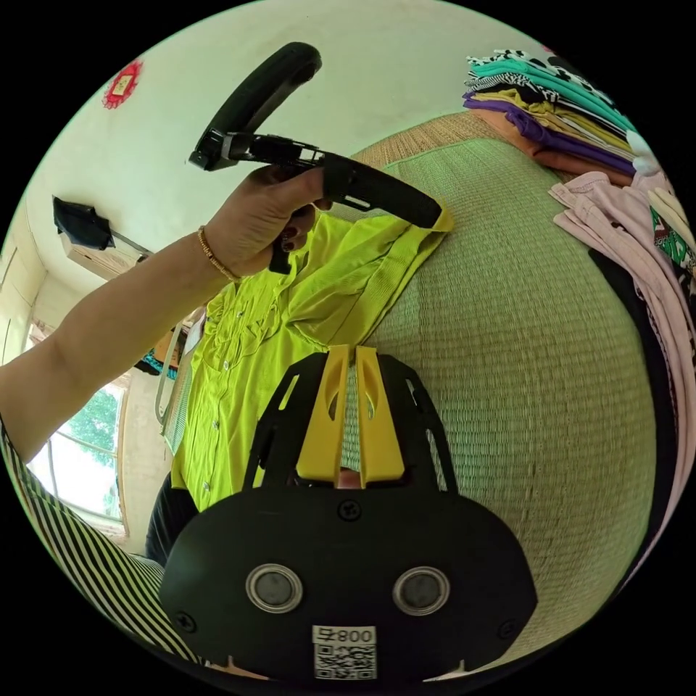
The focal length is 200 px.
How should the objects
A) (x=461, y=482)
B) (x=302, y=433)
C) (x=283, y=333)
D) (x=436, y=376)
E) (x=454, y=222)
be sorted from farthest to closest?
1. (x=283, y=333)
2. (x=454, y=222)
3. (x=436, y=376)
4. (x=461, y=482)
5. (x=302, y=433)

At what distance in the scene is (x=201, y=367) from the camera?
53.6 cm

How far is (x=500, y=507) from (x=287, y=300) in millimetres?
338

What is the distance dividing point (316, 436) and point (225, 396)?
385 mm

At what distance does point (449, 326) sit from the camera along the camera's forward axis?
150 millimetres

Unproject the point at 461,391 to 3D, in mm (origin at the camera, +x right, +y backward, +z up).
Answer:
(80, -130, -28)

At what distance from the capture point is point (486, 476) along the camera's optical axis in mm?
99

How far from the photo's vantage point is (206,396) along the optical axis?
45.6 cm

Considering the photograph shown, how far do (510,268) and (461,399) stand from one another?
119 mm

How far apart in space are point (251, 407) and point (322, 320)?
0.182 m

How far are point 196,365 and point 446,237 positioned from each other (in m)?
0.786

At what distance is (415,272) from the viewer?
18.5 cm

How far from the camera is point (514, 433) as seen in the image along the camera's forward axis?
0.325ft

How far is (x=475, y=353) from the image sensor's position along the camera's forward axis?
0.433ft

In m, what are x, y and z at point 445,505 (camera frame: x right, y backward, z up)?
(0.027, -0.044, -0.043)

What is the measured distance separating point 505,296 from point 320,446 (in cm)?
16.8

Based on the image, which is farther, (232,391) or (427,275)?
(232,391)

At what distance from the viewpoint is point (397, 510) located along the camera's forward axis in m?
0.044

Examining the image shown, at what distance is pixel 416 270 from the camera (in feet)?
0.608

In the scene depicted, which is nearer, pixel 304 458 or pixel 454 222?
pixel 304 458

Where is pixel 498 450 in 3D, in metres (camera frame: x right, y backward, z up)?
(0.098, -0.101, -0.064)

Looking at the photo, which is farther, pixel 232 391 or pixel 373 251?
pixel 232 391

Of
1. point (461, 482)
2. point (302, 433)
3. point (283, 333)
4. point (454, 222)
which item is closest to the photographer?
point (302, 433)
